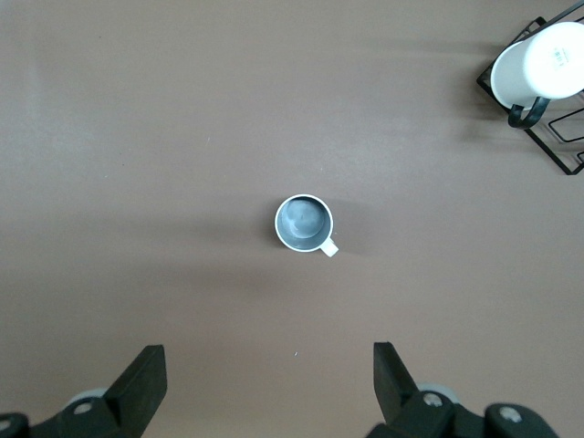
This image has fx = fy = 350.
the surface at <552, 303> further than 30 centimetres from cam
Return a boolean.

True

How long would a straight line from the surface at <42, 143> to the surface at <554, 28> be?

~77.0 centimetres

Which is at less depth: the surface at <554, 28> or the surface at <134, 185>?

The surface at <554, 28>

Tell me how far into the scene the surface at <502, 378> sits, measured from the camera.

~62.0 centimetres

